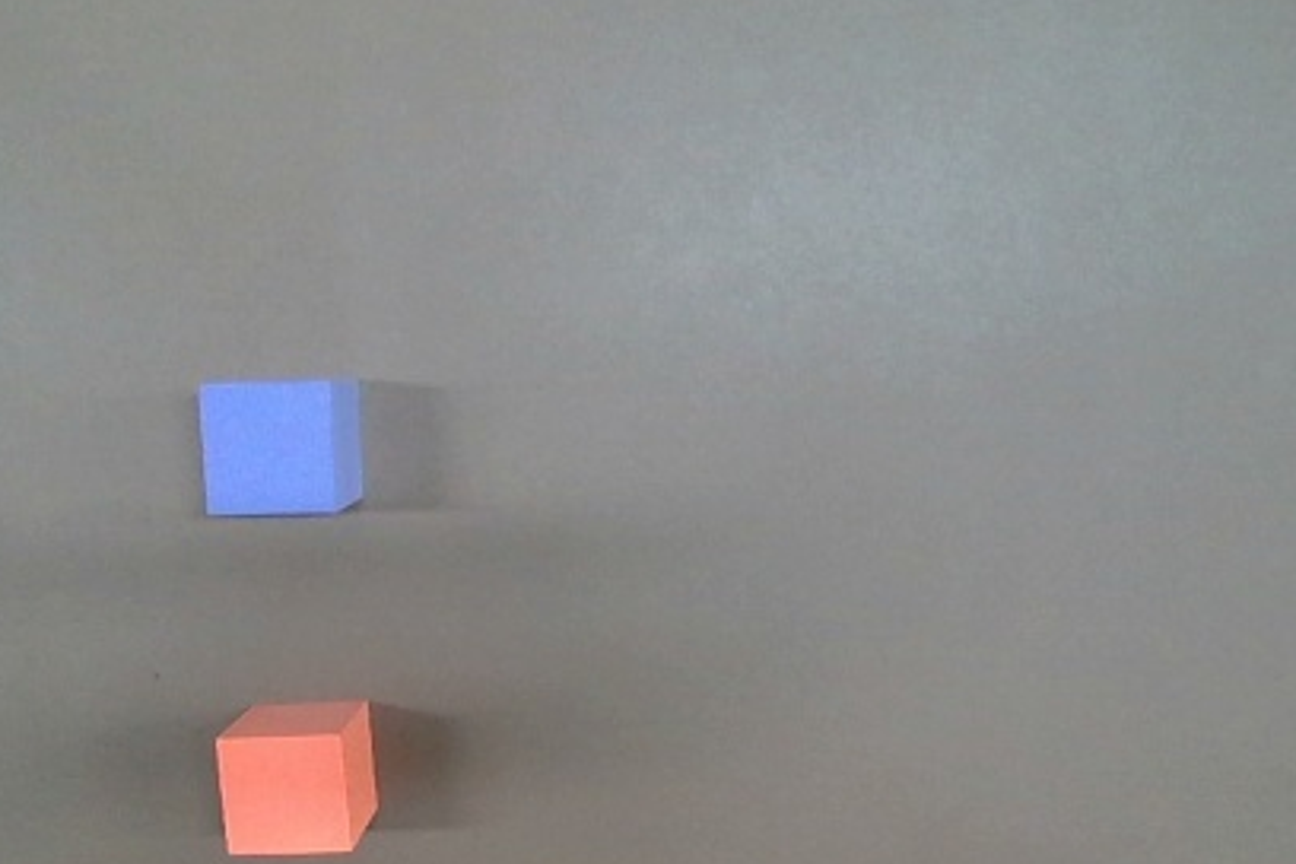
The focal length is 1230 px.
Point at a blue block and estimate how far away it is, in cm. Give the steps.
Position in the image: (281, 439)
Edge pixels: (280, 383), (284, 514)
Span in pixels = √((284 − 280)² + (514 − 383)²) = 131 px
Actual span ≈ 5.9 cm
Distance = focal length × actual span ÷ span in pixels = 1230 × 5.9 ÷ 131 = 55.4 cm
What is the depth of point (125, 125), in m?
0.592
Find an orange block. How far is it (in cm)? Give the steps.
Position in the image: (293, 757)
Edge pixels: (219, 784), (374, 774)
Span in pixels = √((374 − 219)² + (784 − 774)²) = 155 px
Actual span ≈ 7.6 cm
Distance = focal length × actual span ÷ span in pixels = 1230 × 7.6 ÷ 155 = 60.3 cm
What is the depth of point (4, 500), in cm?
63.3
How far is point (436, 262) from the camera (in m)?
0.599
